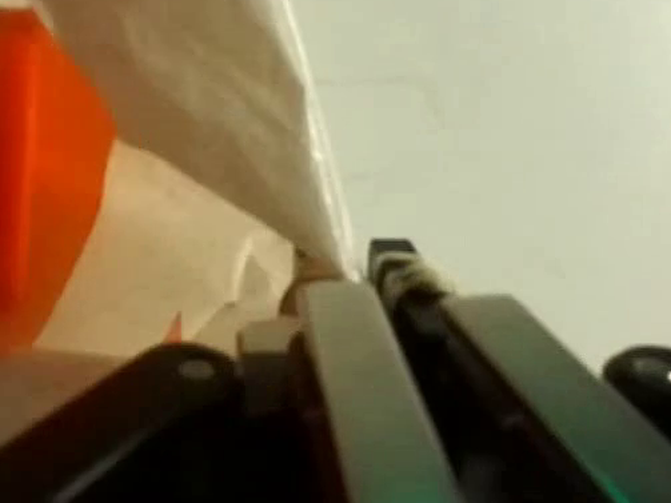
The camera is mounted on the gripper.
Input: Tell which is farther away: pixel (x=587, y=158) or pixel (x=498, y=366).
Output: Pixel (x=587, y=158)
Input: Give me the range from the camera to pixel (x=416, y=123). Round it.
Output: 0.22 m
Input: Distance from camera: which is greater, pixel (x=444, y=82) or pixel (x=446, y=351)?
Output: Pixel (x=444, y=82)
